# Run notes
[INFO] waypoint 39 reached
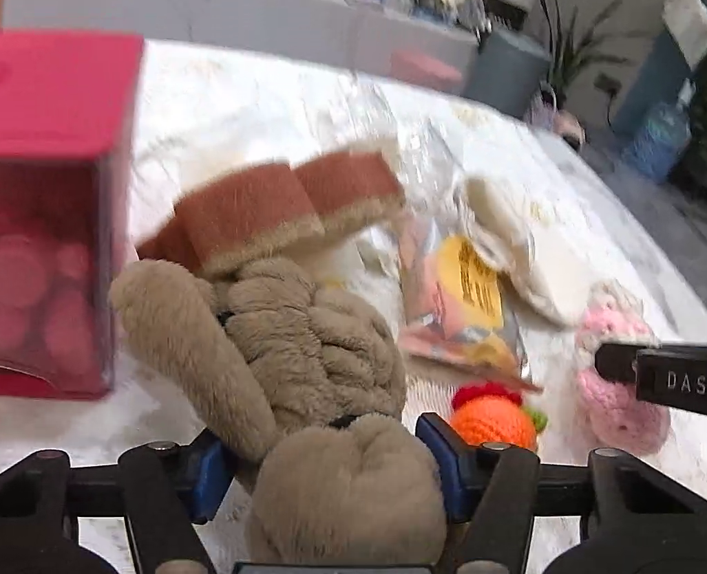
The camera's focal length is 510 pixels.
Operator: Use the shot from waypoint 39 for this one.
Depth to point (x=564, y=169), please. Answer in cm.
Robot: 61.2cm.
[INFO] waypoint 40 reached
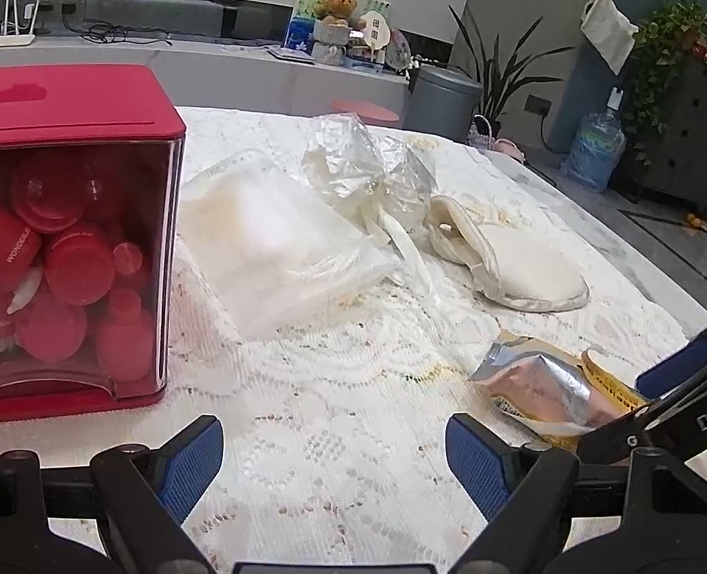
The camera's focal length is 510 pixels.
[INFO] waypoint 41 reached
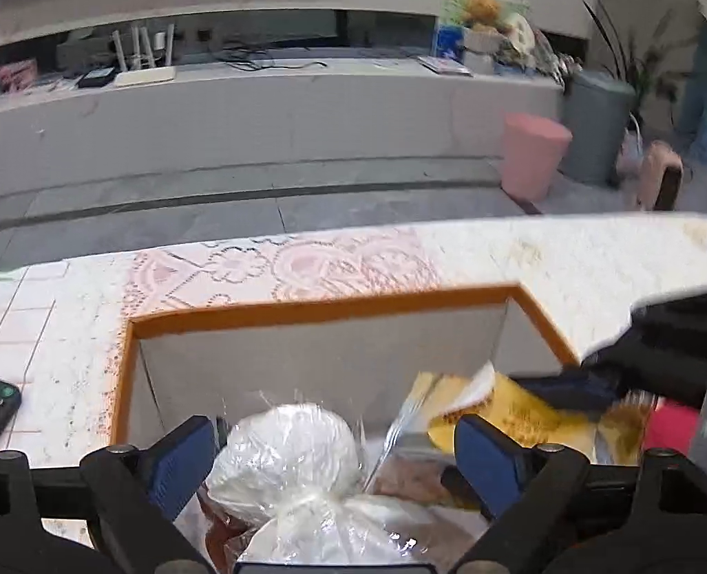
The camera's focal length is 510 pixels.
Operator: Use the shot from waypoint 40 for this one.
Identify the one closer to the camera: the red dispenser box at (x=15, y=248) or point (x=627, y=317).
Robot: The red dispenser box at (x=15, y=248).
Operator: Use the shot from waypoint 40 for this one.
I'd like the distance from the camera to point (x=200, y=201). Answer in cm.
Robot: 33.0cm.
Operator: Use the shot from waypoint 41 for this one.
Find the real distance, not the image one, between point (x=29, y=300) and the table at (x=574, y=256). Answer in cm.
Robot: 54.9cm.
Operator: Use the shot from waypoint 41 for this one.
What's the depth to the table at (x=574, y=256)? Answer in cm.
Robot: 52.8cm.
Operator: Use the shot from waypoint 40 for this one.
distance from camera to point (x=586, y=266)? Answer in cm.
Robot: 46.4cm.
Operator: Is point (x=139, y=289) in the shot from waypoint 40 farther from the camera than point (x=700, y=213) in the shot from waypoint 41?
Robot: No.
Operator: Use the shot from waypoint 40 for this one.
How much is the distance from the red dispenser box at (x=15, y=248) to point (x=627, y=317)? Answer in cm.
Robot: 42.3cm.
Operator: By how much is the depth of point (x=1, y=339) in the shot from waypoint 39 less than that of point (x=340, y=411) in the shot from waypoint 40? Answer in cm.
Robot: 6.6cm.
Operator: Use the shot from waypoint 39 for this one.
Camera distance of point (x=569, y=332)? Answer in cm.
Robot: 33.7cm.
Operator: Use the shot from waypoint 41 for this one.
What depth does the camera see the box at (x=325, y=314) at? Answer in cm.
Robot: 25.1cm.
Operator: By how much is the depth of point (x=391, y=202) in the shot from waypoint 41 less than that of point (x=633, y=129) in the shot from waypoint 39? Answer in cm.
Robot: 98.7cm.
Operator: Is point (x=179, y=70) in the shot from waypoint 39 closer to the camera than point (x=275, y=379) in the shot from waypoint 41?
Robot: No.
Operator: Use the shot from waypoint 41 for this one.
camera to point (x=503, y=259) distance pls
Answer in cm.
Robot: 50.7cm.
